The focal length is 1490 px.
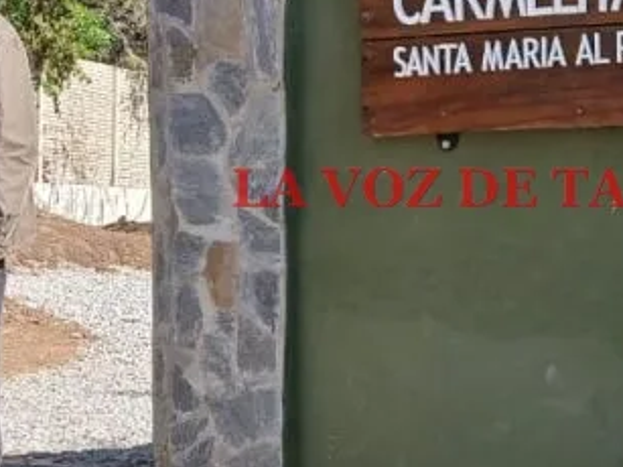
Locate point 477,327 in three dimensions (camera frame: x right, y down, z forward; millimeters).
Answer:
(520, 295, 4643)

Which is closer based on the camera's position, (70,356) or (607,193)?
(607,193)

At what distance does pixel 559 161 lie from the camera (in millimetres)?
4498

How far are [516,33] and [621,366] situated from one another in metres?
1.06

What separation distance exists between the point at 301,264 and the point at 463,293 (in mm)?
570

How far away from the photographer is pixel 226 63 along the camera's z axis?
4.93 meters

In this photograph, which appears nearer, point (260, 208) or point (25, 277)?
point (260, 208)

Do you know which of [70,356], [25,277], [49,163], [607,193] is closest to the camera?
[607,193]

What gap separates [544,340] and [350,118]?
956 millimetres

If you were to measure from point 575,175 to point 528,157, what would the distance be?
0.16 meters

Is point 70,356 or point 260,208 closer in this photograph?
point 260,208

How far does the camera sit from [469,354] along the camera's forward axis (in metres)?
4.65

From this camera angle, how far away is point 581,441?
4.48 metres

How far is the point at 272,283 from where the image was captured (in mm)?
4880

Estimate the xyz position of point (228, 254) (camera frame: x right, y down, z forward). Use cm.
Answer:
(-26, 7, 494)

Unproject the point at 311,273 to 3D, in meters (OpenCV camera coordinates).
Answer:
(0.00, 0.13, 4.89)

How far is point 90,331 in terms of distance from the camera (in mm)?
12175

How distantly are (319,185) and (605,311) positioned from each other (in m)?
1.04

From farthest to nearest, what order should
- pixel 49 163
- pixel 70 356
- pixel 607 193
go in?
pixel 49 163 > pixel 70 356 > pixel 607 193

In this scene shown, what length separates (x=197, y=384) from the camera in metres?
5.01

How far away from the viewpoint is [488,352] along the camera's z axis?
4.63 metres

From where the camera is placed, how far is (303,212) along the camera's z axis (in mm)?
4904

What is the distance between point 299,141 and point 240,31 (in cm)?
40
